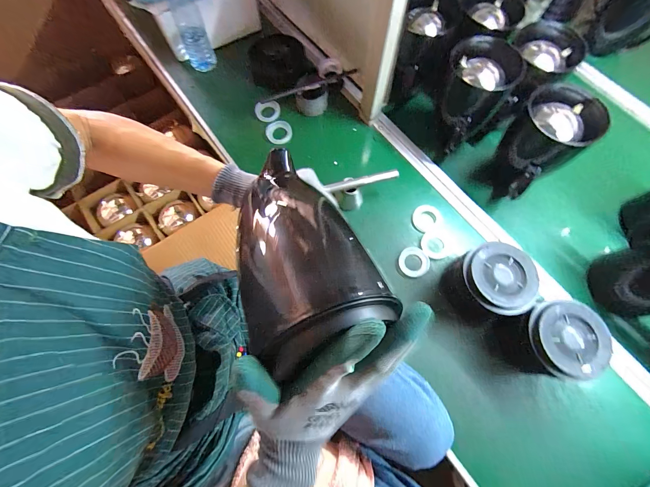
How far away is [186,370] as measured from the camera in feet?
1.122

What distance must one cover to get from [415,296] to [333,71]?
1.929 feet

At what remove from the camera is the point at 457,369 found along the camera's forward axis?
1.774ft

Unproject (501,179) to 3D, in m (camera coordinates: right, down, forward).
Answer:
(0.369, -0.133, 0.608)

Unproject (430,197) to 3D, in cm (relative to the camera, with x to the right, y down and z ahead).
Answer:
(23.6, -10.3, 64.7)

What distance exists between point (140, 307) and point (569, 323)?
58.8 cm

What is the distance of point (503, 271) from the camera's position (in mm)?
482

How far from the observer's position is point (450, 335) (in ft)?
1.835

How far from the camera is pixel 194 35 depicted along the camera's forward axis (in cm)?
71.7

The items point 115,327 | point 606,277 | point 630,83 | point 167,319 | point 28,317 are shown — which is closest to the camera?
point 28,317

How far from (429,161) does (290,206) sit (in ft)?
1.581

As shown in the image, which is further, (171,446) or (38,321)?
(171,446)

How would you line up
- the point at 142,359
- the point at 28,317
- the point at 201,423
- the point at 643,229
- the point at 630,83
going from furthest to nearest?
the point at 630,83, the point at 643,229, the point at 201,423, the point at 142,359, the point at 28,317

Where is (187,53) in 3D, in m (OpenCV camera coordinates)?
(-0.356, -0.492, 0.749)

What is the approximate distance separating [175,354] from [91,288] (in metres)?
0.131

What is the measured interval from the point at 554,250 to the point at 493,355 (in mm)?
275

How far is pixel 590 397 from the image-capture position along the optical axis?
514 millimetres

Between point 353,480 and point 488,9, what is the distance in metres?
0.880

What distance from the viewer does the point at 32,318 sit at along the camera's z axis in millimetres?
188

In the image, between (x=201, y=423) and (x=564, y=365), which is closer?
(x=201, y=423)

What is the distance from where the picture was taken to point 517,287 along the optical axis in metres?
0.473

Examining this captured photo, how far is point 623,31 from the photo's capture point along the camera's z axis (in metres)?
0.708

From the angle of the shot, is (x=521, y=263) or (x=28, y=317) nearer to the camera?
(x=28, y=317)
